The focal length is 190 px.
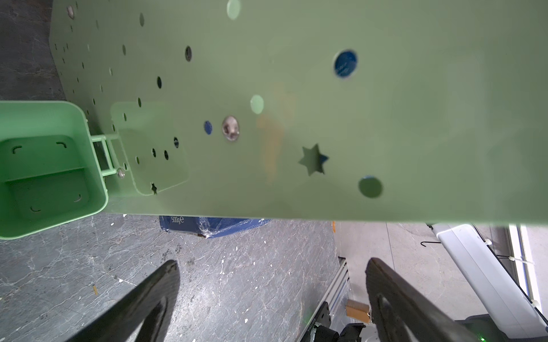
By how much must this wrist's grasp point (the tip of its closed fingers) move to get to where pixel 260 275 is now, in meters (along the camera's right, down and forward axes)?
(-0.030, 0.187, 0.335)

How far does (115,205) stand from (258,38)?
0.750ft

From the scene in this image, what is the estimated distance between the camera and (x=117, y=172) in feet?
0.560

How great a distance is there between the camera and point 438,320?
2.54 inches

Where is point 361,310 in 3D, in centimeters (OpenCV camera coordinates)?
(31.7, 50.3, 69.5)

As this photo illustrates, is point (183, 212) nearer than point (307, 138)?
No

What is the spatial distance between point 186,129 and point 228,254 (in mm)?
340

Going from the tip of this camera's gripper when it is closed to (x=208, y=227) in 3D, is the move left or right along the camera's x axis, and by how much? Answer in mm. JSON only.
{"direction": "left", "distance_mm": 47}

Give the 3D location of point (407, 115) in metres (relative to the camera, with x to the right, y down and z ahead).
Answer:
(0.030, -0.010, 0.043)

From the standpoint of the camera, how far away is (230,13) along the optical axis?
0.065 meters

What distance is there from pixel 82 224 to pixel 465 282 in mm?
911

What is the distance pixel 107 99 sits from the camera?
0.492ft

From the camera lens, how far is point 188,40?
0.080 meters

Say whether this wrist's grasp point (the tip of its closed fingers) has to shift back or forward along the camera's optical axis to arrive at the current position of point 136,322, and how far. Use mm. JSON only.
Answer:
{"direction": "back", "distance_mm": 33}

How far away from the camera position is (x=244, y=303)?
387 millimetres

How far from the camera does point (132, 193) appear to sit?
161 mm

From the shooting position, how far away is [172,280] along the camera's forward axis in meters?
0.085

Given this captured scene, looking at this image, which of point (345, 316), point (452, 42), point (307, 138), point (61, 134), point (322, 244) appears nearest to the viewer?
point (452, 42)

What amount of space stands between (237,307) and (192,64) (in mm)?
423

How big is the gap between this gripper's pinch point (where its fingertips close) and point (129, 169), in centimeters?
13.8

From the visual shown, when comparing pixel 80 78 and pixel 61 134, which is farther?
pixel 61 134

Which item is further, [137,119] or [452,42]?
[137,119]

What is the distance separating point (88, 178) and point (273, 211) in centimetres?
24.6

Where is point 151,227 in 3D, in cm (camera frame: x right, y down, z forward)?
(-18.1, 9.0, 28.2)

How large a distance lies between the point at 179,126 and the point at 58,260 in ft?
0.813

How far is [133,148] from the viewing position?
140mm

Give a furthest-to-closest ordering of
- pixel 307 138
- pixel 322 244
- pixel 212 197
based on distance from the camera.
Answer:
1. pixel 322 244
2. pixel 212 197
3. pixel 307 138
